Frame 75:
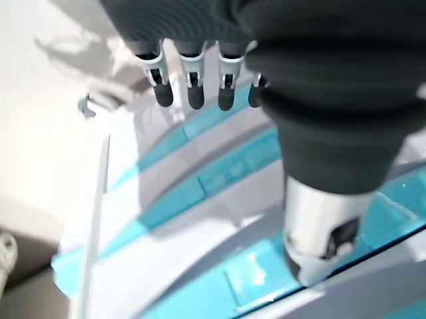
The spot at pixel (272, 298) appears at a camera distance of 4.9 inches.
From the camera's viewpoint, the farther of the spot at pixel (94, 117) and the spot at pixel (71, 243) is the spot at pixel (94, 117).
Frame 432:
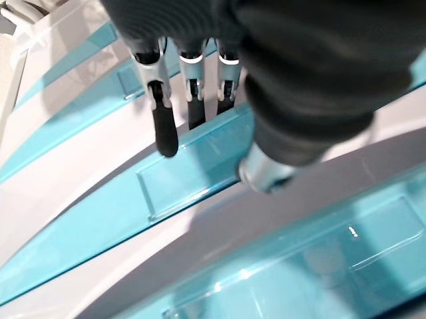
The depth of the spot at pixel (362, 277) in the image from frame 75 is 4.5 inches.
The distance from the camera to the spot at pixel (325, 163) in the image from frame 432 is 5.3 inches.
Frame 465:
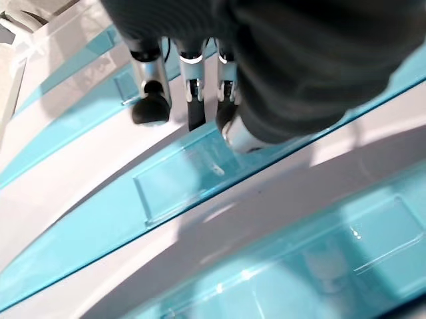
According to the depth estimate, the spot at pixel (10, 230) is 9.5 inches from the camera.
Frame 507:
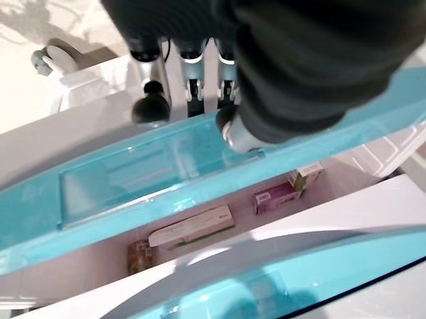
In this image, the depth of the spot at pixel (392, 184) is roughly 6.7 inches.
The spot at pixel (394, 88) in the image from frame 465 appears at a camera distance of 5.3 inches.
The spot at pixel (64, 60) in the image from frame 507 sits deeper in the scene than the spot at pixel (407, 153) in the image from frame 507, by 13.0 inches.
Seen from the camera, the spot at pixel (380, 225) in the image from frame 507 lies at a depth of 6.0 inches.
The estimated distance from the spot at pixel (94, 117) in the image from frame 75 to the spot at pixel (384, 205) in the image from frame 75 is 22.0 inches.
